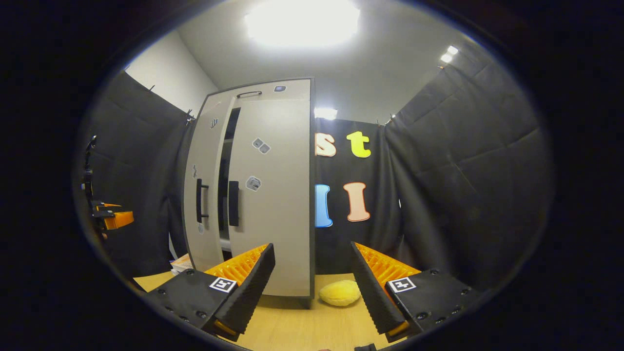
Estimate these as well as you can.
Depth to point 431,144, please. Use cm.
around 69.0cm
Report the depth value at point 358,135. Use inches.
around 48.5in
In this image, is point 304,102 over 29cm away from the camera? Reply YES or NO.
YES
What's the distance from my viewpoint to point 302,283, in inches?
around 15.7in
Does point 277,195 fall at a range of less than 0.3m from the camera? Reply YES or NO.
NO
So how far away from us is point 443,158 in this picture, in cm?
around 60.0cm
